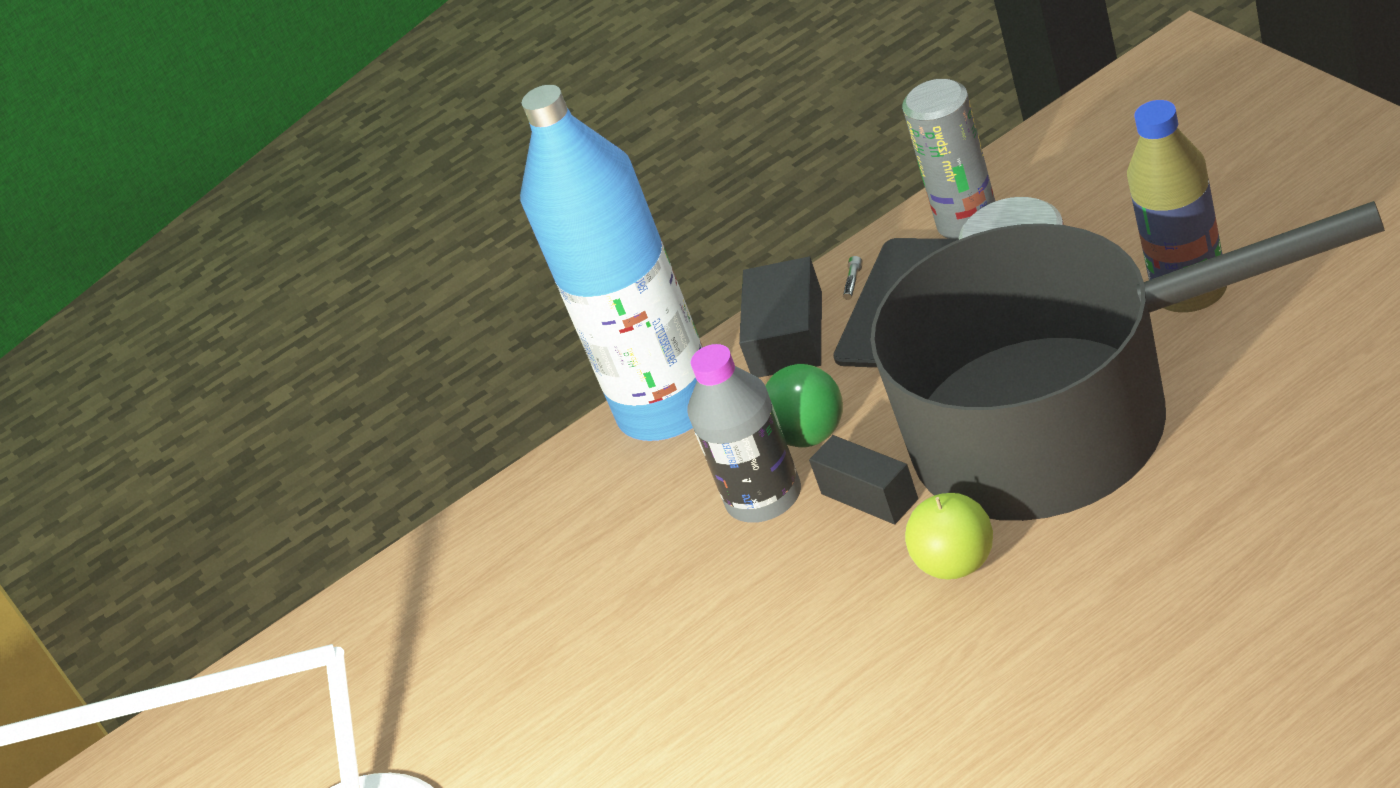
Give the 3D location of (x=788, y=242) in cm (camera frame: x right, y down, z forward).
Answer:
(13.7, -23.4, 351.0)

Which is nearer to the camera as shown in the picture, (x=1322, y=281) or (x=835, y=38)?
(x=1322, y=281)

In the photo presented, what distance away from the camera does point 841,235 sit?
3484 mm

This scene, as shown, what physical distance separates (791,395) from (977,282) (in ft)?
0.549

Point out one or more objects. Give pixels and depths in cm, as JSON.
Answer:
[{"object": "pot", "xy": [1039, 342], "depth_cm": 176.9}, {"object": "bottle", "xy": [741, 438], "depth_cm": 166.2}]

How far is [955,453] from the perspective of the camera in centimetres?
161.3

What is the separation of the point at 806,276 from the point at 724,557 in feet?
0.903

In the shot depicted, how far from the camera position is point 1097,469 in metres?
1.614

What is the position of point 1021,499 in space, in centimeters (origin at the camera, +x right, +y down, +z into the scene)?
(23.0, 7.5, 162.5)

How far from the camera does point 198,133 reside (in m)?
4.067

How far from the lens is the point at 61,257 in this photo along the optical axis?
3.942 meters

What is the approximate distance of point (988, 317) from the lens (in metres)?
1.757

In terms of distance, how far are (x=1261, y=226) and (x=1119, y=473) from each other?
0.293 m

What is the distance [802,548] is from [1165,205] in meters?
0.370

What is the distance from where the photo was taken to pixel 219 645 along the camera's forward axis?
10.524ft

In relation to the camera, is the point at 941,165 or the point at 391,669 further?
the point at 941,165

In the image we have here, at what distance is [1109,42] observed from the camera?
11.133ft

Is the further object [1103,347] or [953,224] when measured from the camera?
[953,224]
